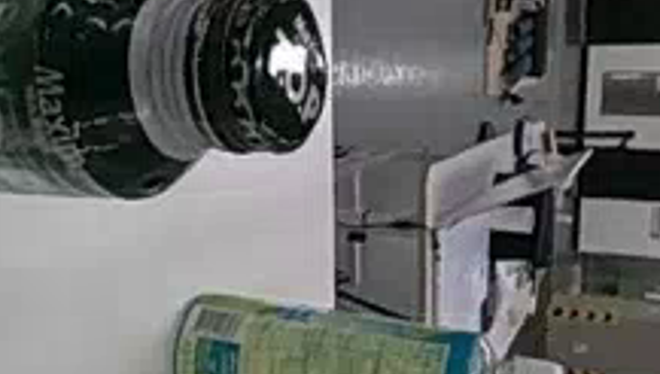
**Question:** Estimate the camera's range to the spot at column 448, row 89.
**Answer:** ~3.82 m.

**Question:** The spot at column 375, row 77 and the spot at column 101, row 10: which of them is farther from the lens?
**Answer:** The spot at column 375, row 77.

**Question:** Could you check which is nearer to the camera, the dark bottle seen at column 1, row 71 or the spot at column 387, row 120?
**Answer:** The dark bottle seen at column 1, row 71.

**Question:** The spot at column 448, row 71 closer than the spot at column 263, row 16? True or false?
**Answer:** False.

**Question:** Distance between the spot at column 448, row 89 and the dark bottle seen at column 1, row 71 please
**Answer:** ~3.79 m.

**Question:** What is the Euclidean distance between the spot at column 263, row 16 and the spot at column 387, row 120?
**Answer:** ~2.90 m.

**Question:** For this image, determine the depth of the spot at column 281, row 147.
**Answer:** ~0.16 m.

